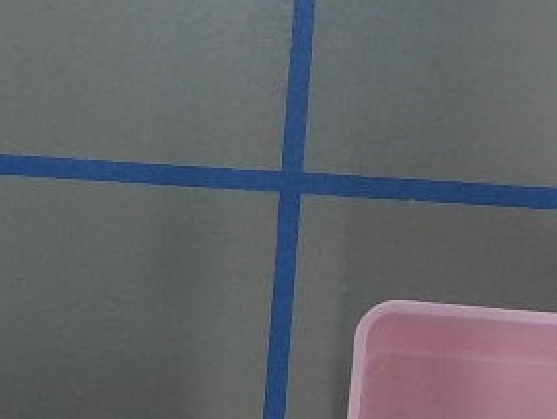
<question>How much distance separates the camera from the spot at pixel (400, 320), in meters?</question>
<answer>Somewhere near 0.330 m.</answer>
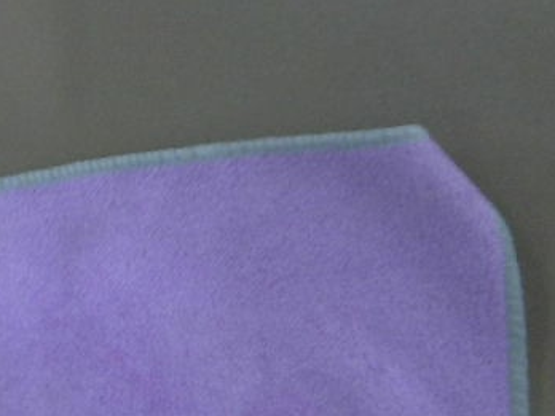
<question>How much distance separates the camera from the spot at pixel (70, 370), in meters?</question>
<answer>Somewhere near 0.253 m.</answer>
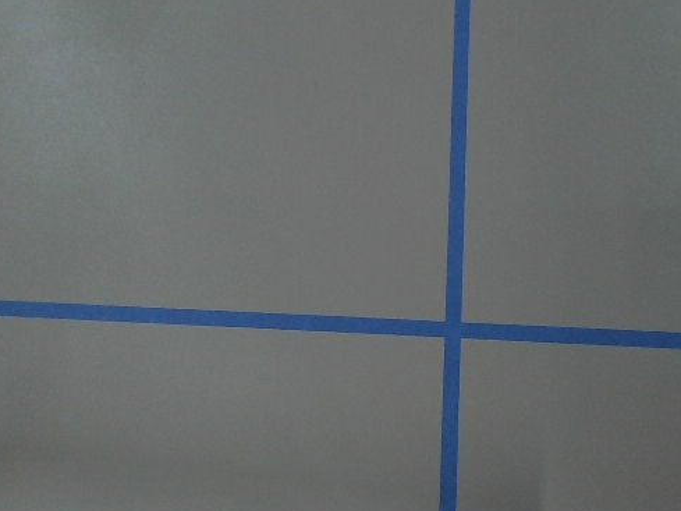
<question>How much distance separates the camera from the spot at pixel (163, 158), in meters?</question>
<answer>Somewhere near 0.431 m.</answer>
